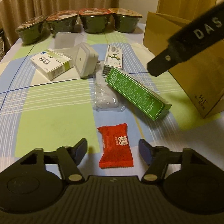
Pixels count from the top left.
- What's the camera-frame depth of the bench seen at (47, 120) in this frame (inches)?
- 8.2 inches.
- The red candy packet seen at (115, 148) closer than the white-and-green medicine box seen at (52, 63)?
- Yes.
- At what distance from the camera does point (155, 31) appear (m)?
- 0.316 meters.
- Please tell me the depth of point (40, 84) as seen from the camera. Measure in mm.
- 264 millimeters.
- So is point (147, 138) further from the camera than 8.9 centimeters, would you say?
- Yes.
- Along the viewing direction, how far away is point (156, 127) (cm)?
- 21.2 centimeters.
